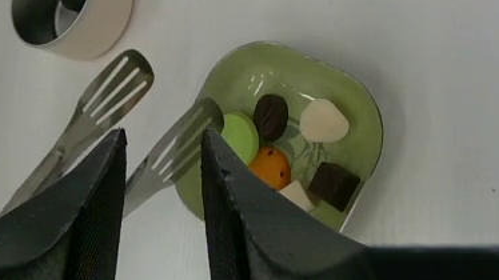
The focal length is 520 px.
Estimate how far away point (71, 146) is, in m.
0.327
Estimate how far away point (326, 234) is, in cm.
7.9
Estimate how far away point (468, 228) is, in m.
0.319
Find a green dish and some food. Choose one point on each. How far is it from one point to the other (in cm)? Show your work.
Green dish: at (258, 68), depth ~ 40.4 cm
Food: at (272, 111), depth ~ 39.7 cm
Gap across the image ~ 3.4 cm
Depth gap = 40.4 - 39.7 = 0.7 cm
Straight-line distance = sqrt(gap across the image**2 + depth gap**2) = sqrt(3.4**2 + 0.7**2) = 3.5 cm
